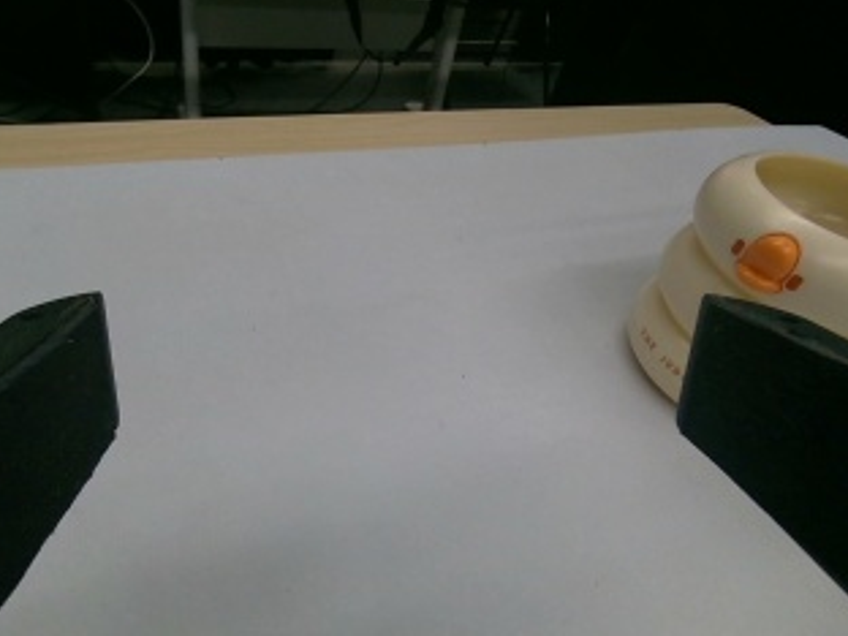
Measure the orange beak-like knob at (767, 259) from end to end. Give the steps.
Real size ≈ 2.1 cm
Endpoints: (767, 235), (767, 292)
Size in the image = 292 - 235 = 57 px
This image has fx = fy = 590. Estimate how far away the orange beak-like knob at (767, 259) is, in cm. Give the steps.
Depth = focal length * real size / size in the image = 590 * 2.1 / 57 = 21.7 cm
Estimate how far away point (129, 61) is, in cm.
168.0
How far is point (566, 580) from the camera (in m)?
0.207
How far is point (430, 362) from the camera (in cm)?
27.4
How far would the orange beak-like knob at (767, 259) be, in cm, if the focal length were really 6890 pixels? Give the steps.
Depth = focal length * real size / size in the image = 6890 * 2.1 / 57 = 253.8 cm
